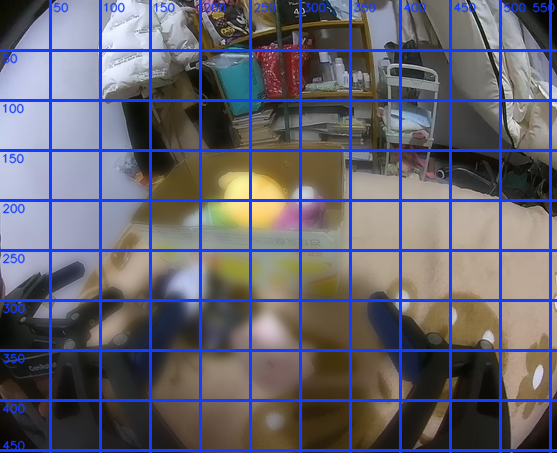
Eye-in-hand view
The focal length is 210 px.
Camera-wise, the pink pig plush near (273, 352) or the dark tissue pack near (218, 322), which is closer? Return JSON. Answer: {"answer": "pink pig plush"}
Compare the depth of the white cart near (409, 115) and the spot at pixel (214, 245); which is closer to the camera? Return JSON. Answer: {"answer": "spot at pixel (214, 245)"}
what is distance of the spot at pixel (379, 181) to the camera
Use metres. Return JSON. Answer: {"answer_m": 0.35}
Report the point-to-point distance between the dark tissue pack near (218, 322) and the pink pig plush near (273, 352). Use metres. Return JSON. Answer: {"answer_m": 0.09}
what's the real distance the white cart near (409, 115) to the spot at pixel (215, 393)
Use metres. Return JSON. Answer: {"answer_m": 0.96}
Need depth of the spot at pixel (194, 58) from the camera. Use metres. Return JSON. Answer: {"answer_m": 0.64}
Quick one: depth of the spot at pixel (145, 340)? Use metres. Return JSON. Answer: {"answer_m": 0.06}
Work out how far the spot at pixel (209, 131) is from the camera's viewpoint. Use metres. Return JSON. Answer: {"answer_m": 1.04}
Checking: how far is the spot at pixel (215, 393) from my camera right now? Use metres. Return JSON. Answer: {"answer_m": 0.18}
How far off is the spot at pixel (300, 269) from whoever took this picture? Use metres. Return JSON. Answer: {"answer_m": 0.20}
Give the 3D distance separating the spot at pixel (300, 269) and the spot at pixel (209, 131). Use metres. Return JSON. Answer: {"answer_m": 1.09}
